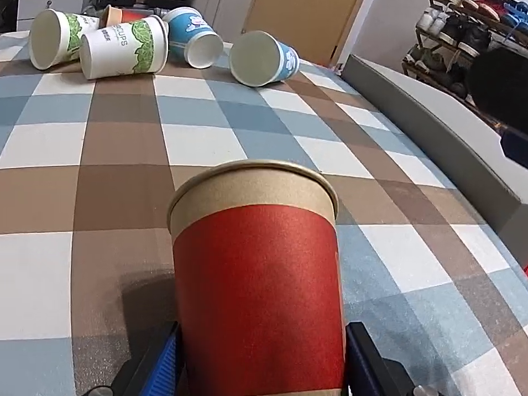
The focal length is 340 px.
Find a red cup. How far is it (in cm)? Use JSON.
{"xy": [251, 227], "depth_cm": 10.5}
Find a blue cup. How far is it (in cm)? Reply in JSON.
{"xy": [193, 42], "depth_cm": 35.4}
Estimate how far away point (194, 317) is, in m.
0.104
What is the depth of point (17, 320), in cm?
11.8
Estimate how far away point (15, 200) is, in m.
0.161
